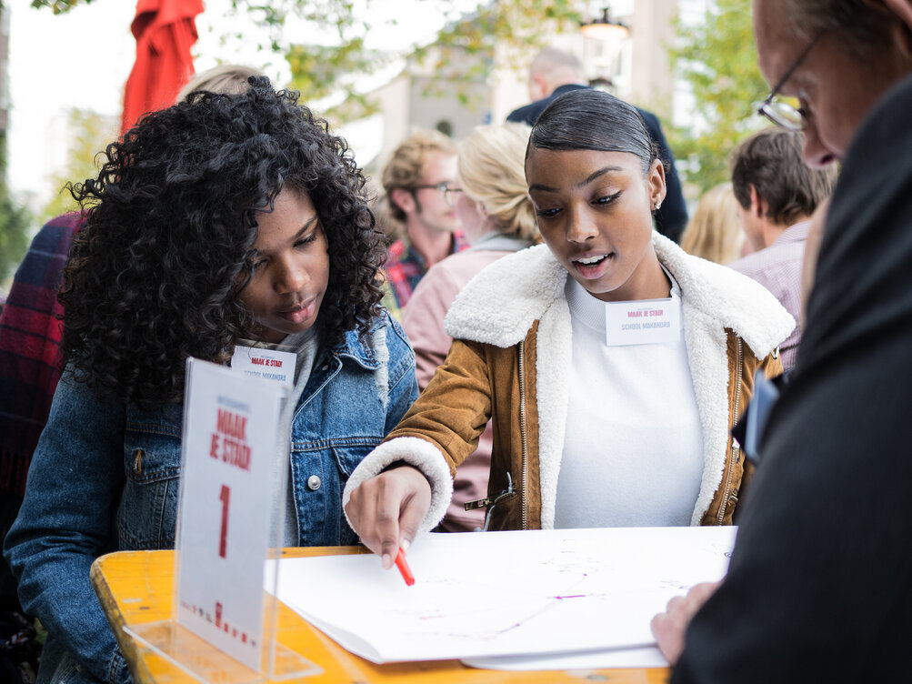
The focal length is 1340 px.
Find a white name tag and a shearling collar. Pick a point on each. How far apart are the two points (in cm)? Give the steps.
White name tag: pixel (643, 322), depth ≈ 158.9 cm
Shearling collar: pixel (545, 282), depth ≈ 161.4 cm
Difference across the image ≈ 12.5 cm
Depth difference = 161.4 - 158.9 = 2.5 cm
Straight-line distance = √(difference across the image² + depth difference²) = √(12.5² + 2.5²) = 12.7 cm
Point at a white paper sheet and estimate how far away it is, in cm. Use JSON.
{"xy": [508, 593], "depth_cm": 121.9}
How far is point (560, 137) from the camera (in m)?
1.527
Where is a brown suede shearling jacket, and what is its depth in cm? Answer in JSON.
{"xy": [536, 383], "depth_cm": 155.8}
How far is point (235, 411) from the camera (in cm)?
105.5
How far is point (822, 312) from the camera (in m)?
0.893
